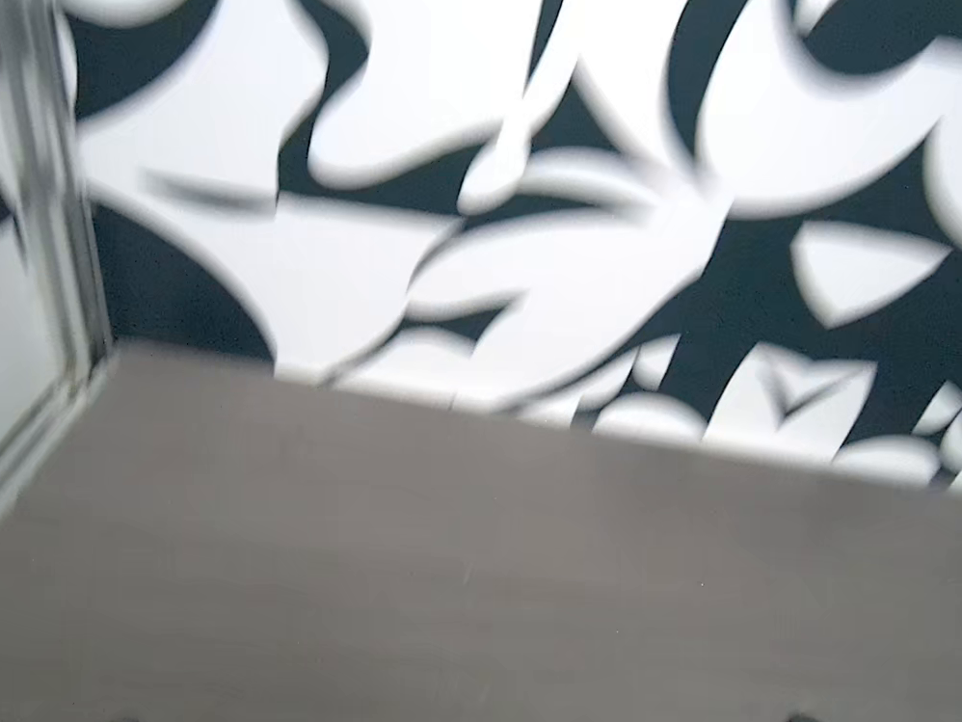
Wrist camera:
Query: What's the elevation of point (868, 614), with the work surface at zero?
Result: About 0.0 centimeters
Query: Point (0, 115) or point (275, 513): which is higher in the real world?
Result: Point (0, 115)
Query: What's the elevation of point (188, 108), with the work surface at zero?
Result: About 17.0 centimeters
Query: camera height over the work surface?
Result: About 31.3 centimeters
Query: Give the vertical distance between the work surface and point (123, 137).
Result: About 14.4 centimeters
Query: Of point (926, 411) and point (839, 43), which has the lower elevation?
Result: Point (926, 411)
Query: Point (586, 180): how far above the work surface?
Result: About 17.1 centimeters
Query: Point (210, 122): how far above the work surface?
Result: About 16.4 centimeters
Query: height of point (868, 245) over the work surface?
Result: About 16.2 centimeters
